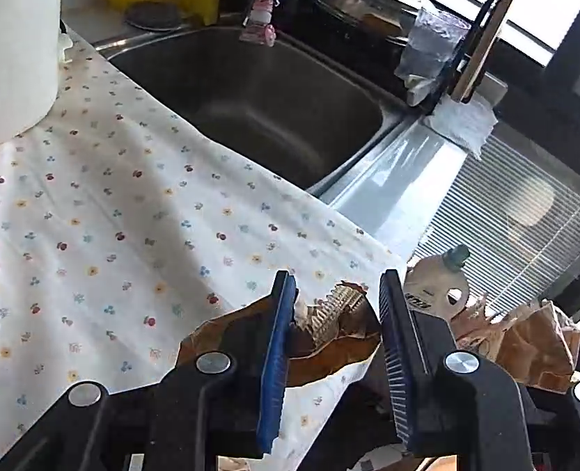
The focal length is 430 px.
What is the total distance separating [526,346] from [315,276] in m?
0.17

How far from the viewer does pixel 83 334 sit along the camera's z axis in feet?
0.81

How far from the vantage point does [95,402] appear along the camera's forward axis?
71 millimetres

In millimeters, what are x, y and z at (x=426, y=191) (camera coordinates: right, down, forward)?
(153, -48, 464)

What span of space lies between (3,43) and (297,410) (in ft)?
1.10

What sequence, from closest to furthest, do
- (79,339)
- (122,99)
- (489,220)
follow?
(79,339) → (122,99) → (489,220)

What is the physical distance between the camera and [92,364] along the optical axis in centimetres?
23.6

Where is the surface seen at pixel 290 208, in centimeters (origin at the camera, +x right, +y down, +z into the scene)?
(0.1, -2.3, 36.3)

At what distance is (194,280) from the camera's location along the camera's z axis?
0.29 meters

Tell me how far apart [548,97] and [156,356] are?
766 millimetres

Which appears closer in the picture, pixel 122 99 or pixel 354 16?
pixel 122 99

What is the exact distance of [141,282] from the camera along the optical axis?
11.29 inches

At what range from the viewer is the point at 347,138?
2.022 ft

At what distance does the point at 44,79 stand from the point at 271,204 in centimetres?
23.6

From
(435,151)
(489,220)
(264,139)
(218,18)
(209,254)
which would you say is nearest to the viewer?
(209,254)

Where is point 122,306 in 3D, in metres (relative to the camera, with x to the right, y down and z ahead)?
(-0.112, 0.050, 0.271)

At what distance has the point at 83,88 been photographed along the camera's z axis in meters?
0.38

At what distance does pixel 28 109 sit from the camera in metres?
0.32

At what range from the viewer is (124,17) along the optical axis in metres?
0.52

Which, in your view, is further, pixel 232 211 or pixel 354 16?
pixel 354 16

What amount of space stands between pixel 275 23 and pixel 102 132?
40.8 centimetres

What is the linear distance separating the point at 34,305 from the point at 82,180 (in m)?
0.12

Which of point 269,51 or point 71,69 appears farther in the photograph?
point 269,51
